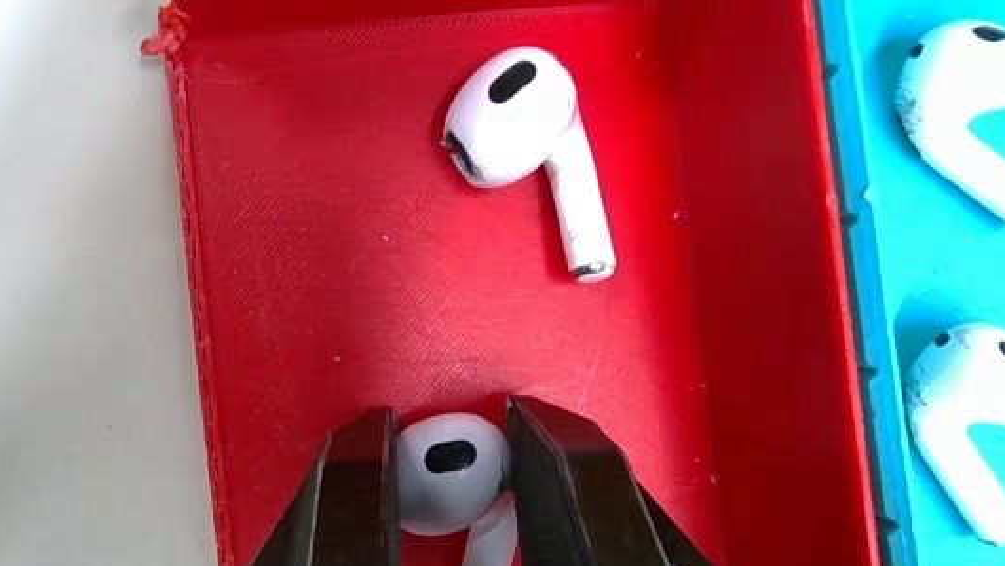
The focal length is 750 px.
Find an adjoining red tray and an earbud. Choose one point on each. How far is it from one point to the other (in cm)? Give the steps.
Adjoining red tray: pixel (363, 282), depth ≈ 11.6 cm
Earbud: pixel (962, 73), depth ≈ 12.0 cm
Difference across the image ≈ 10.2 cm
Depth difference = 12.0 − 11.6 = 0.4 cm
Distance = √(difference across the image² + depth difference²) = √(10.2² + 0.4²) = 10.2 cm
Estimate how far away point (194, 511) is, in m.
0.12
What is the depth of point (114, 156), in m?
0.12
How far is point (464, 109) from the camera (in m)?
0.11
